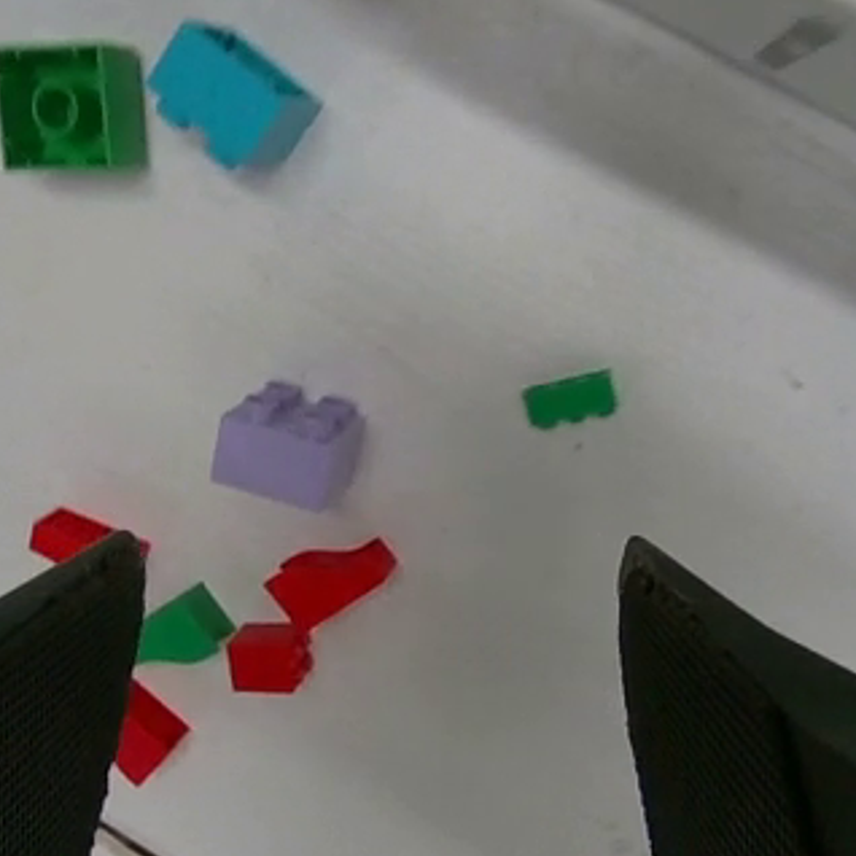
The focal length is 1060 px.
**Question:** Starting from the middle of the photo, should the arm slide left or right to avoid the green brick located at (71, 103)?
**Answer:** right

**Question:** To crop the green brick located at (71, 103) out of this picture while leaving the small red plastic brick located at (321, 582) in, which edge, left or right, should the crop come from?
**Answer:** left

